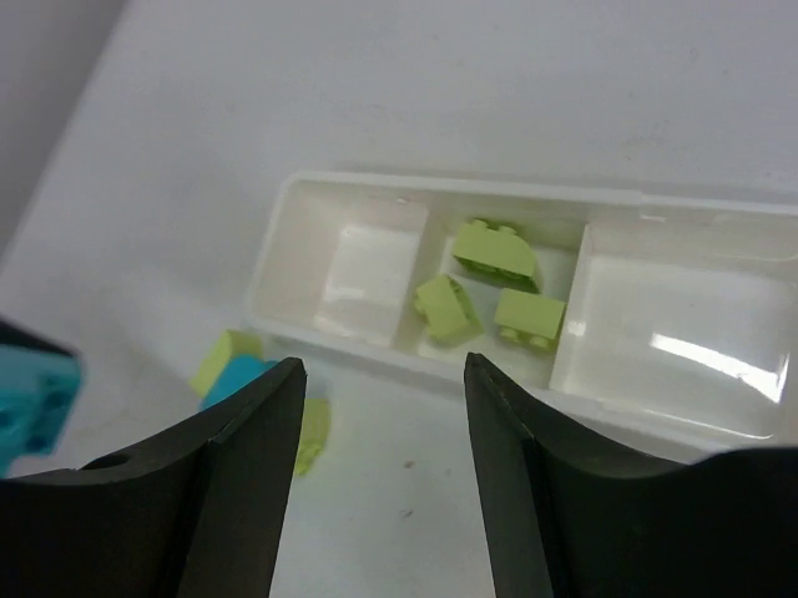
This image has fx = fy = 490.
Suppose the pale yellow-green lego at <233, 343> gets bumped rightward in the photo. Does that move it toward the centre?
yes
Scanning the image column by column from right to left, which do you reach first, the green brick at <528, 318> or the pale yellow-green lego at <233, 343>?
the green brick
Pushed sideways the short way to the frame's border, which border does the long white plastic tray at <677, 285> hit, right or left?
right
